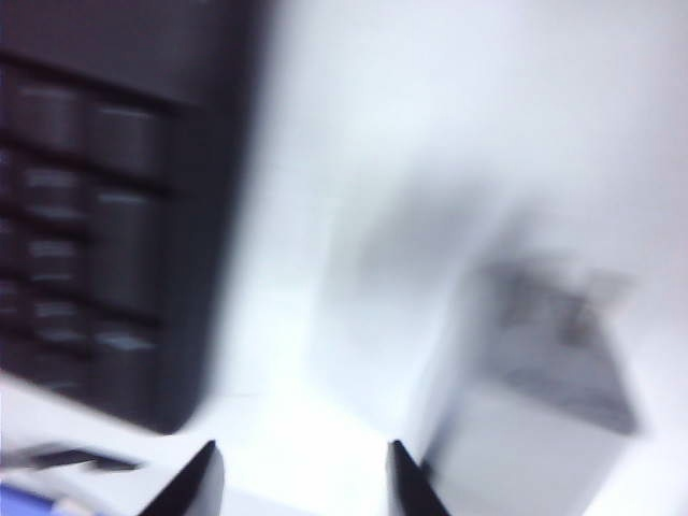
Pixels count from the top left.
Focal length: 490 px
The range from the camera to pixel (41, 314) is 0.140 m.
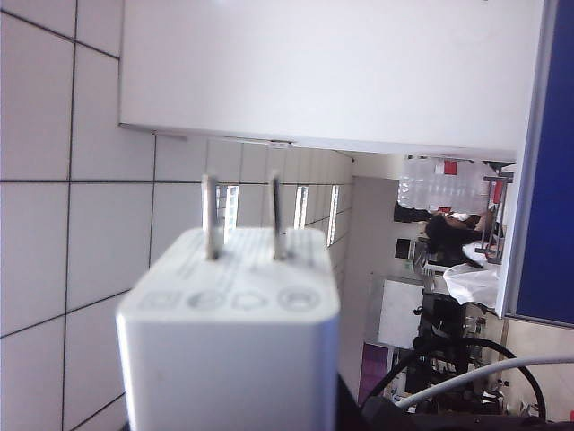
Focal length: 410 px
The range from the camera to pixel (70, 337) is 1.568 m.
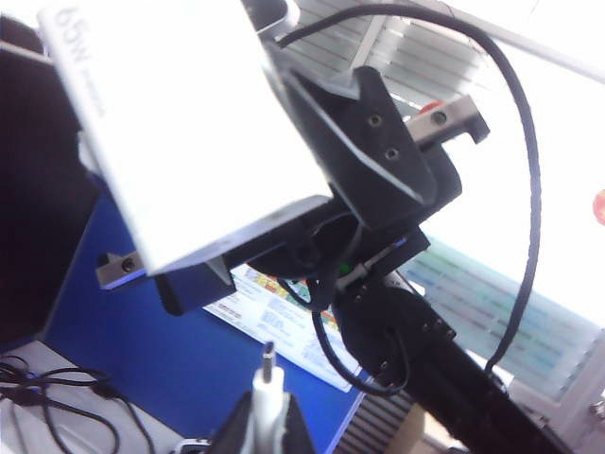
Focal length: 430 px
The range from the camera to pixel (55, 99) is 0.420 m.
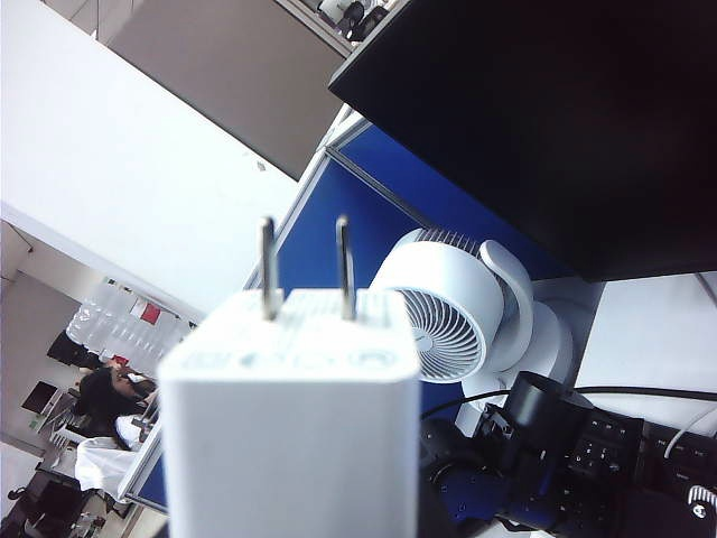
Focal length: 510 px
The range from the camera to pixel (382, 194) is 0.890 m.
